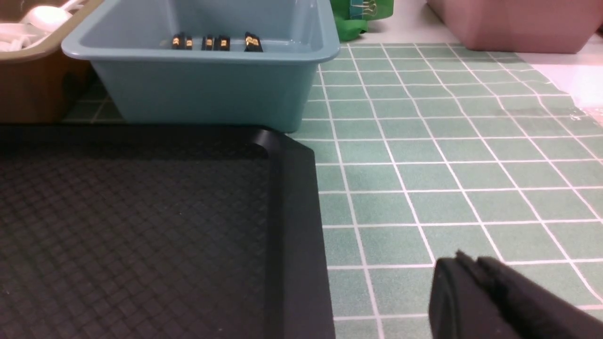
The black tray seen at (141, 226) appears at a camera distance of 31 centimetres.
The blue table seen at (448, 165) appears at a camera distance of 39 centimetres.
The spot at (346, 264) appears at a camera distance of 29 centimetres.
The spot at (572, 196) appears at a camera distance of 36 centimetres.
